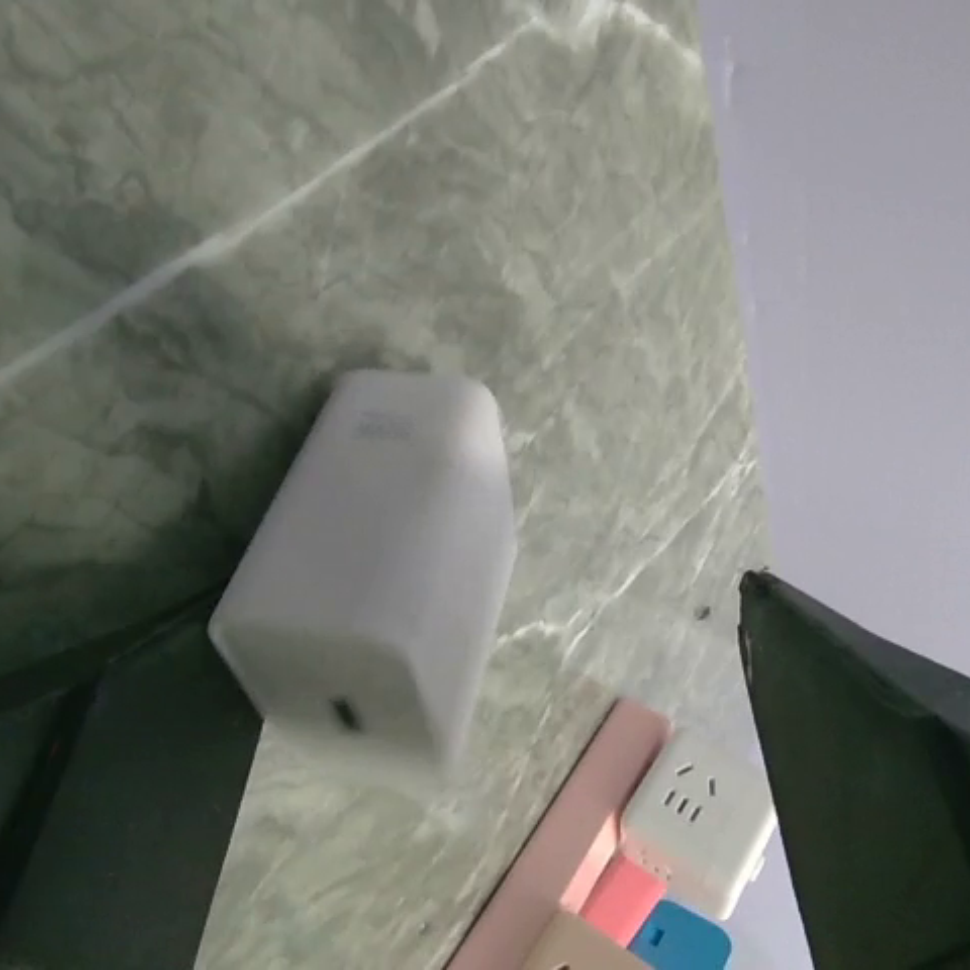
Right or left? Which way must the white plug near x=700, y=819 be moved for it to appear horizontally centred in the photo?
Left.
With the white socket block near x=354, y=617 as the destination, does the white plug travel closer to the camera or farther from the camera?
Closer.
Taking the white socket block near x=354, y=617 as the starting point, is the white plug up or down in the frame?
Down.
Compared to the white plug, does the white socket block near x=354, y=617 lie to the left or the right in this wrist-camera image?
Left.
